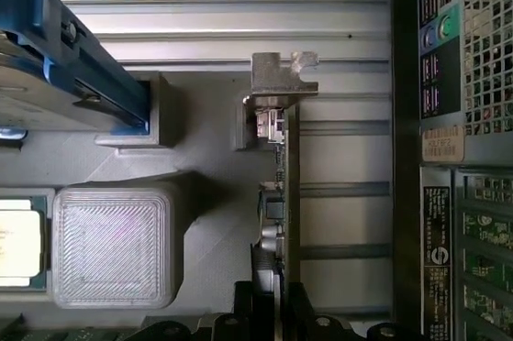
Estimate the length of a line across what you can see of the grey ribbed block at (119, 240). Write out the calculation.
True size ≈ 2.9 cm
Edge pixels: (119, 181), (119, 308)
Size in pixels = 308 − 181 = 127 px
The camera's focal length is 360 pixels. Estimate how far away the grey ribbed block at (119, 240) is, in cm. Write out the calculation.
Distance = focal length × true size ÷ size in pixels = 360 × 2.9 ÷ 127 = 8.2 cm
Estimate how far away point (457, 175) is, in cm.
20.9
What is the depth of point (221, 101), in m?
0.226
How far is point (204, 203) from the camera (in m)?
0.223
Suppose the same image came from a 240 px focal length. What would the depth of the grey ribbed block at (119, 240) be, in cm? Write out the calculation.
Distance = focal length × true size ÷ size in pixels = 240 × 2.9 ÷ 127 = 5.5 cm
